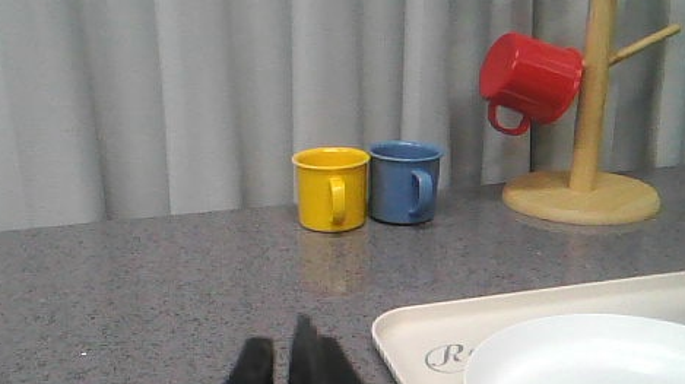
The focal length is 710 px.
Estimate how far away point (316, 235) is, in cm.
69.2
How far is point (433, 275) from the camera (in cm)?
59.2
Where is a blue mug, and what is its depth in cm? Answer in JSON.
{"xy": [405, 165], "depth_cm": 67.7}
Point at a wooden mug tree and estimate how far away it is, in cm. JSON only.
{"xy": [583, 194], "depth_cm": 73.2}
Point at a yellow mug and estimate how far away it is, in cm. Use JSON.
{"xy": [330, 173], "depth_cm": 66.4}
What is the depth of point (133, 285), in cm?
59.7
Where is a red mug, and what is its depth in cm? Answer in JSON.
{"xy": [532, 78], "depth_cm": 65.9}
